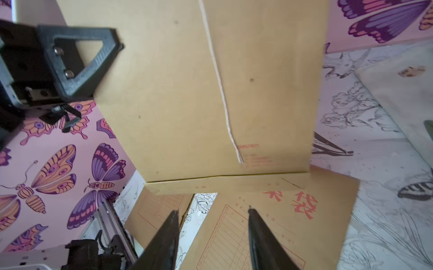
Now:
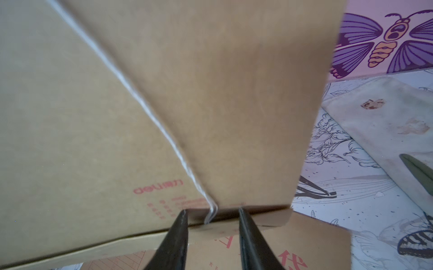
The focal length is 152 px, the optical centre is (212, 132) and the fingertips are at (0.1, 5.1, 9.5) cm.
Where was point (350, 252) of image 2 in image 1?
[356, 194]
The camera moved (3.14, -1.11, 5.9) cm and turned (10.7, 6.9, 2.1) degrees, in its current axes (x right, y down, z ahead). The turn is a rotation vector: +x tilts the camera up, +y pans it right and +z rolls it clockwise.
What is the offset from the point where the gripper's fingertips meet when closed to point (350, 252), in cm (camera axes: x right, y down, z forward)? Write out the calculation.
In image 1: (356, 194)
Lens distortion: small, but non-square pixels can throw off triangulation
Depth ≈ 20.2 cm
Right of the camera ≈ 18.4 cm
Down from the camera ≈ 14.9 cm
Offset = (right, down, depth) - fingertips = (18.4, 14.9, 20.2) - (0.1, 5.1, 9.5) = (18.3, 9.8, 10.7) cm
Between the fingers? no
